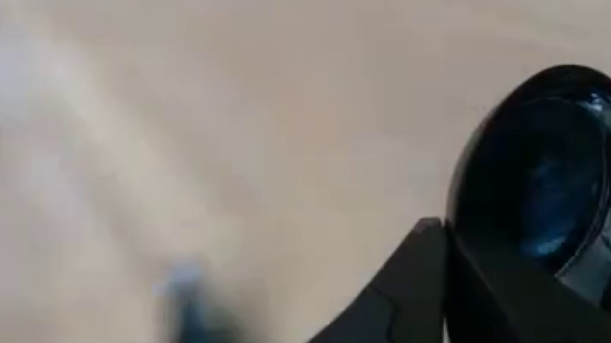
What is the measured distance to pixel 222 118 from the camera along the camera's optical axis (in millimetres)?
228

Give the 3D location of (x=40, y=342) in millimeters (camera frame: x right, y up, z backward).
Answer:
(-140, -91, -322)

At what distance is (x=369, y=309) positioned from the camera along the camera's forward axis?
0.223 ft

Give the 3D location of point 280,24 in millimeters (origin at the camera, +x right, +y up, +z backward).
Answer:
(-9, 55, -206)

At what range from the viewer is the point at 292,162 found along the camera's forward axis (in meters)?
0.206

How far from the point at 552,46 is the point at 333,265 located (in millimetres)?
103

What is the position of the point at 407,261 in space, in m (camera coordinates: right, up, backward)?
(0.016, -0.014, -0.083)

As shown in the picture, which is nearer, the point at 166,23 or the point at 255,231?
the point at 255,231

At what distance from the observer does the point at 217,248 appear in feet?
0.766

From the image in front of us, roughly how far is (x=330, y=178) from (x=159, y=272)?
0.104 meters

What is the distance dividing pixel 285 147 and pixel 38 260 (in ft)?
0.601

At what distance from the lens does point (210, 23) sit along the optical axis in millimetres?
229

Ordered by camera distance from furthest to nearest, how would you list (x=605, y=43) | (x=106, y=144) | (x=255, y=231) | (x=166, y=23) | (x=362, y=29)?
(x=106, y=144), (x=166, y=23), (x=255, y=231), (x=362, y=29), (x=605, y=43)

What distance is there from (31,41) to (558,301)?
31.6cm

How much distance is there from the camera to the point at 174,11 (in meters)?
0.242

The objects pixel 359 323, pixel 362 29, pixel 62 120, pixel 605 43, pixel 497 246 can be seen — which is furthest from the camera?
pixel 62 120

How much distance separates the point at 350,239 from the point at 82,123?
0.539 feet

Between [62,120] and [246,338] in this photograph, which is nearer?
[246,338]

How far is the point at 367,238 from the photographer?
187mm

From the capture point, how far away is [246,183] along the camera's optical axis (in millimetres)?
221

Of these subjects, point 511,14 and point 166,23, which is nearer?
point 511,14

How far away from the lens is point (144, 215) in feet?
0.858

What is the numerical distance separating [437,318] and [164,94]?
0.674 ft
